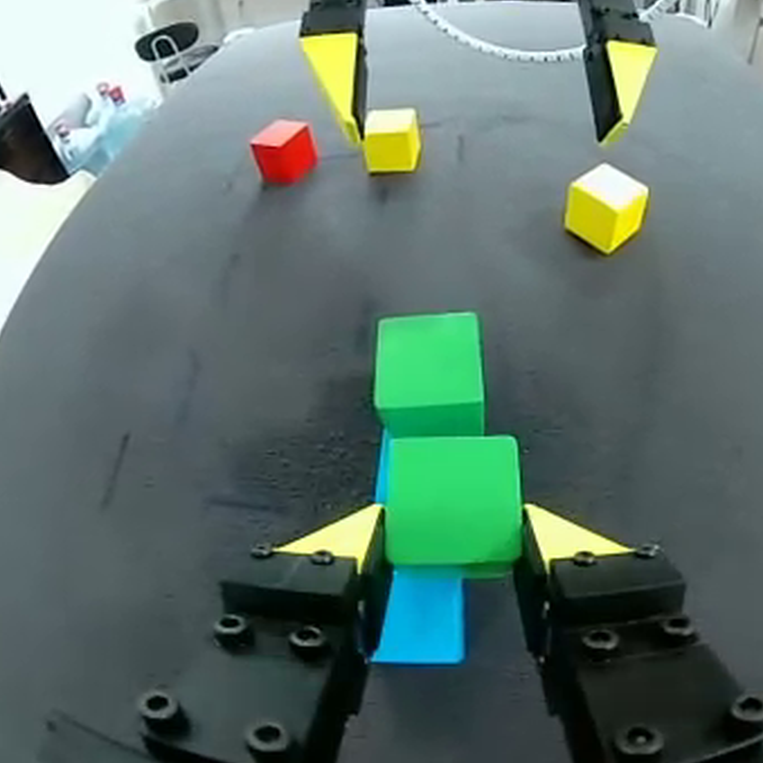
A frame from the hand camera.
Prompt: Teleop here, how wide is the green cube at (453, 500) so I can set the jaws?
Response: Looks like 3.2 cm.

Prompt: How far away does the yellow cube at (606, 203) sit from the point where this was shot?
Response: Roughly 21.7 cm.

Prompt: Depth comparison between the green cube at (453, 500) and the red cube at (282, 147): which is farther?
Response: the red cube

